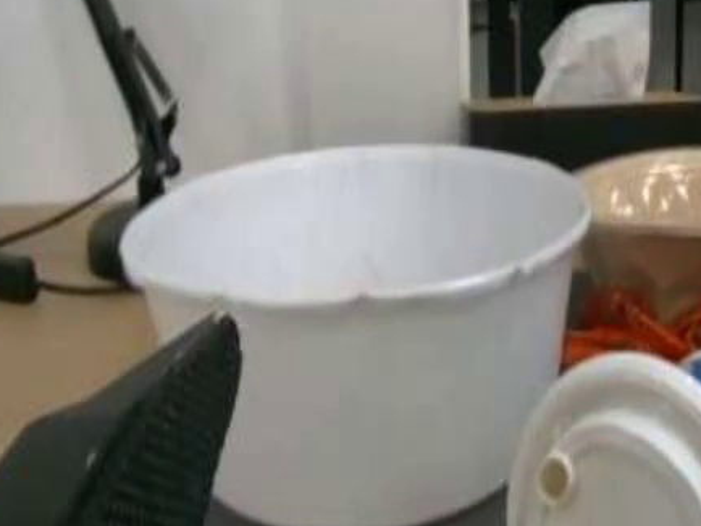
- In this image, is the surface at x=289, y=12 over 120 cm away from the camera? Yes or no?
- No.
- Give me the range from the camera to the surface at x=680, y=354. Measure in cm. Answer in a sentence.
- In camera coordinates, the surface at x=680, y=354 has a depth of 37.2 cm.
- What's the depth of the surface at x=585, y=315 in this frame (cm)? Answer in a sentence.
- The range from the camera to the surface at x=585, y=315 is 46.4 cm.
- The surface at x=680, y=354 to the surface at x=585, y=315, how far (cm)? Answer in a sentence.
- Taking depth into account, the surface at x=680, y=354 and the surface at x=585, y=315 are 9.5 cm apart.
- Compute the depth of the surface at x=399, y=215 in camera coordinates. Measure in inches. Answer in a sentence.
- In camera coordinates, the surface at x=399, y=215 has a depth of 19.6 in.
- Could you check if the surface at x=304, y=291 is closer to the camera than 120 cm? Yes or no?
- Yes.
